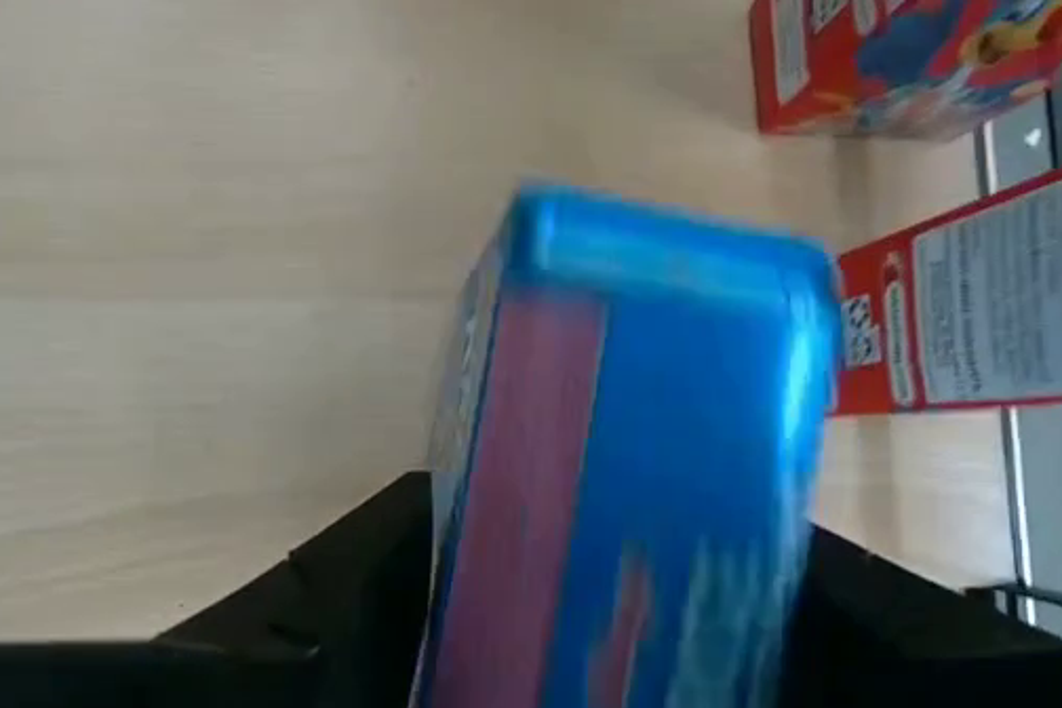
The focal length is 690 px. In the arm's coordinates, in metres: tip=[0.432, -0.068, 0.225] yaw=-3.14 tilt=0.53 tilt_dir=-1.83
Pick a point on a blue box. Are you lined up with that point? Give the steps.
Blue box: at (635, 464)
Going straight down, the gripper lands at: (568, 496)
Offset right in the image ≈ -0.005 m (measured parallel to the ground, though from here the point appears right of the landing spot)
Offset up in the image ≈ 0.004 m
Image right, in the arm's axes = (cos(yaw), sin(yaw)) = (cos(-3.14), sin(-3.14)) = (-1.000, -0.002)
Image up, in the arm's axes = (-sin(yaw), cos(yaw)) = (0.002, -1.000)
Move = offset right × image right + offset up × image up = -0.005 × (-1.000, -0.002) + 0.004 × (0.002, -1.000) = (0.005, -0.004) m
Goal = tip + move = (0.432, -0.068) + (0.005, -0.004) = (0.437, -0.072) m
Distance to move = √(0.005² + (-0.004)²) = 0.006 m
Lined up (within 0.02 m)? 0.006 < 0.02, so yes
